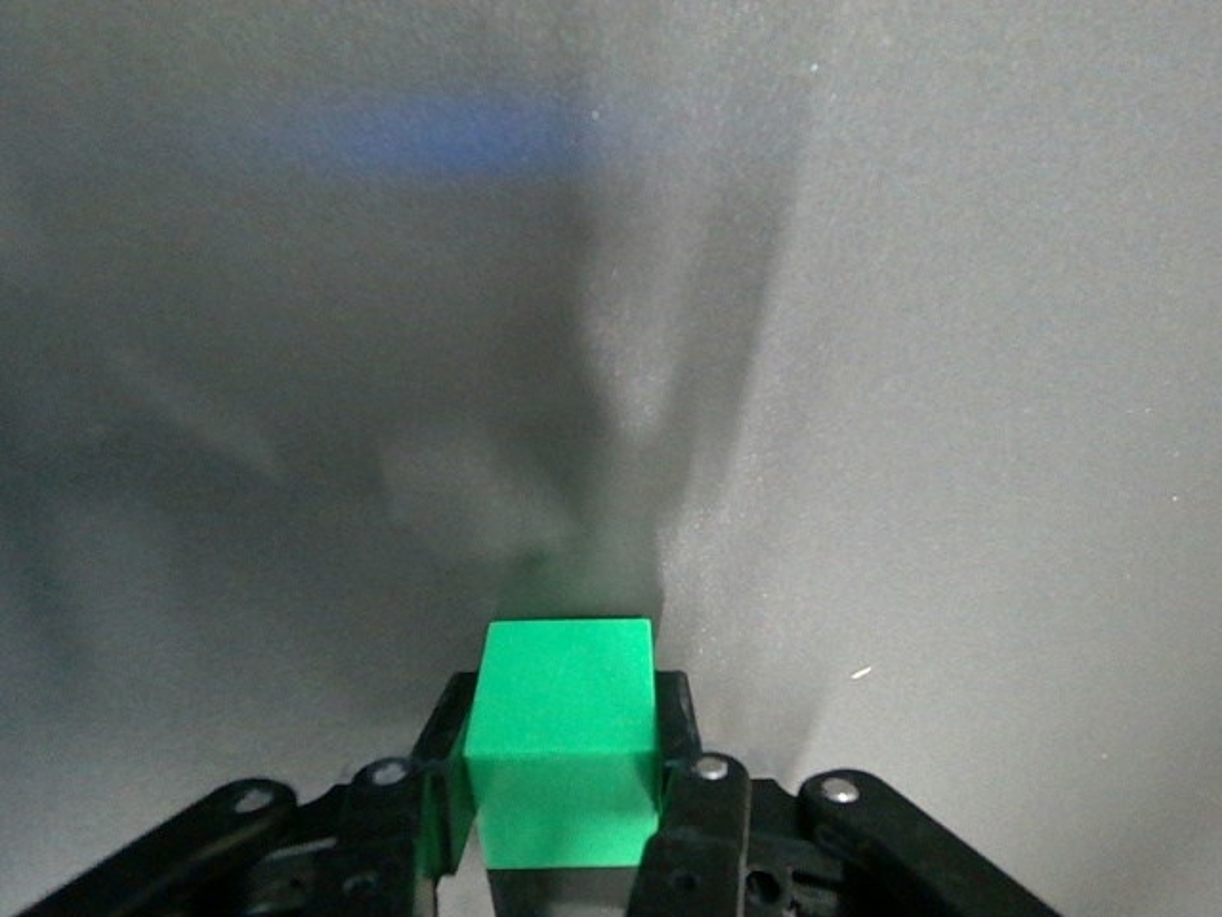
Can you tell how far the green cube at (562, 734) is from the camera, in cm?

about 13.2 centimeters

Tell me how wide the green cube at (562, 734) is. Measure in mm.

about 33 millimeters

